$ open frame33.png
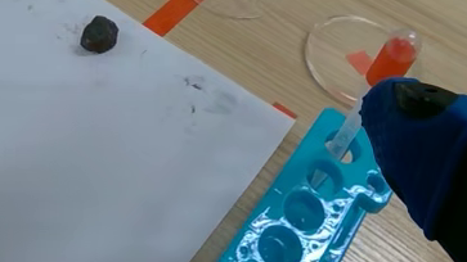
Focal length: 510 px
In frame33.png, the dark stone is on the left.
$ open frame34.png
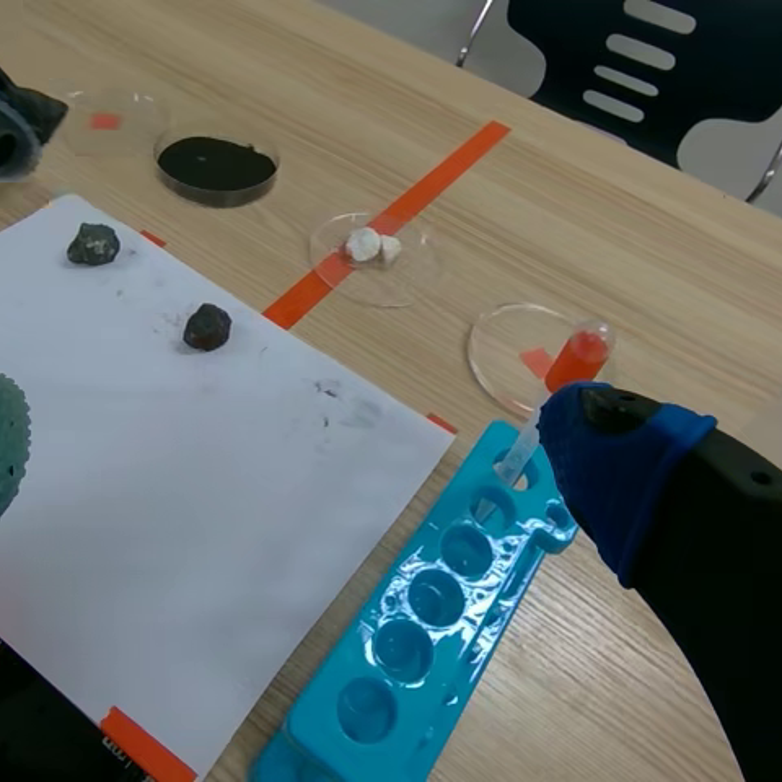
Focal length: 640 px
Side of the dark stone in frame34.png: left.
